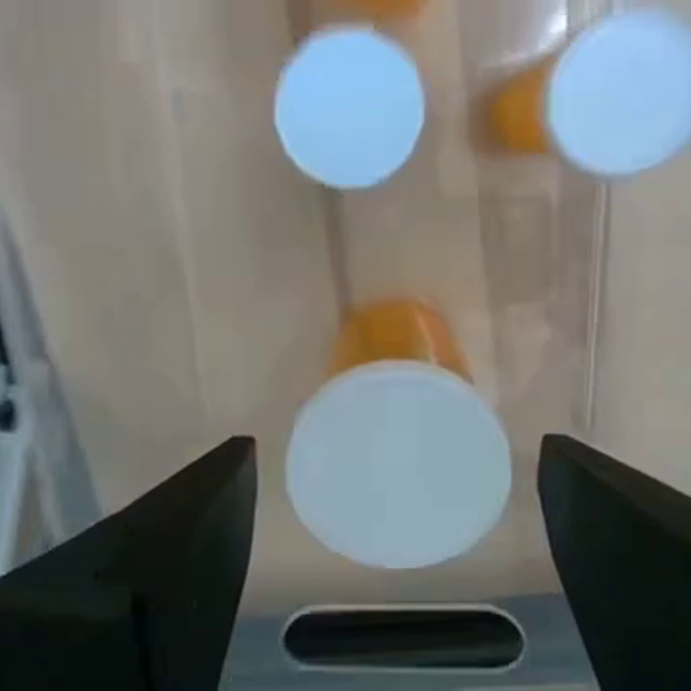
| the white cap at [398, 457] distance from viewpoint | 5.0 inches |
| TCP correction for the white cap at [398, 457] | right: 0.1 inches, down: 0.4 inches |
